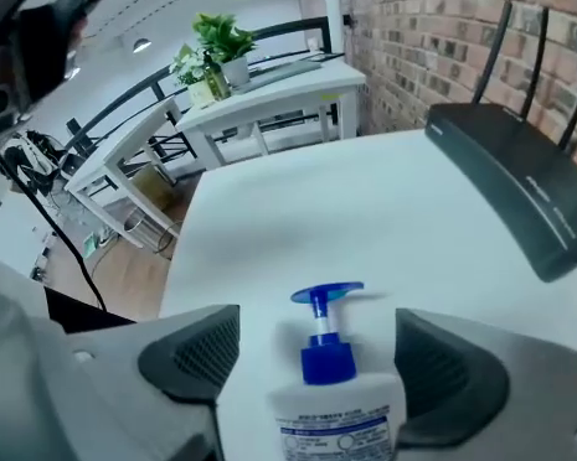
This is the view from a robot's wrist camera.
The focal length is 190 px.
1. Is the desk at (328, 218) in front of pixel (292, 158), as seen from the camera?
yep
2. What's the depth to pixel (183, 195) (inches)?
69.6 in
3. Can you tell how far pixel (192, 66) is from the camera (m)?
0.459 m
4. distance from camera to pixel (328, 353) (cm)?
9.2 cm
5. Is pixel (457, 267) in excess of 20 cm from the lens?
nope
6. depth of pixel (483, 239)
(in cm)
11.3 cm
